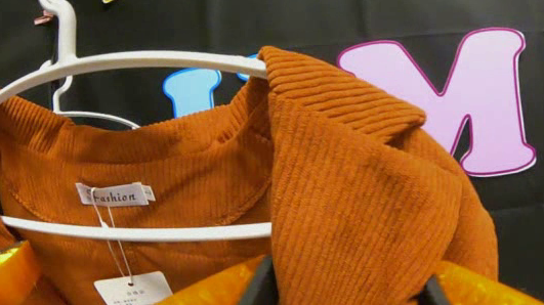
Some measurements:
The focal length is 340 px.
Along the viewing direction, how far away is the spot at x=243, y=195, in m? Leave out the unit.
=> 0.169
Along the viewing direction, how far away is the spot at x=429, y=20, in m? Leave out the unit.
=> 0.493
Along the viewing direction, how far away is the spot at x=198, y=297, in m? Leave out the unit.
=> 0.107
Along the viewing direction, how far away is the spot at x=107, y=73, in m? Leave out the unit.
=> 0.767
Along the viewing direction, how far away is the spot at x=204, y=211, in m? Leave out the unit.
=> 0.173
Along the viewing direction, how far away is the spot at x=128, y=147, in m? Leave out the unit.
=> 0.179
